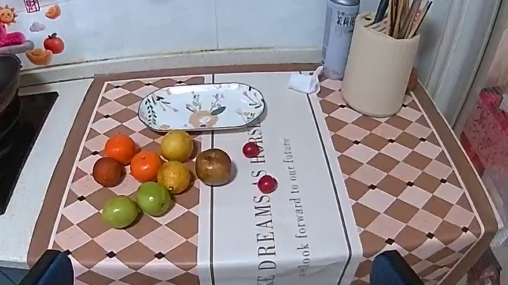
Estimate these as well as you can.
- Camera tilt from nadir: 45°
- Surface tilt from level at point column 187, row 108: 1°
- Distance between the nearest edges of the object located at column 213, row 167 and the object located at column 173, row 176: 1 cm
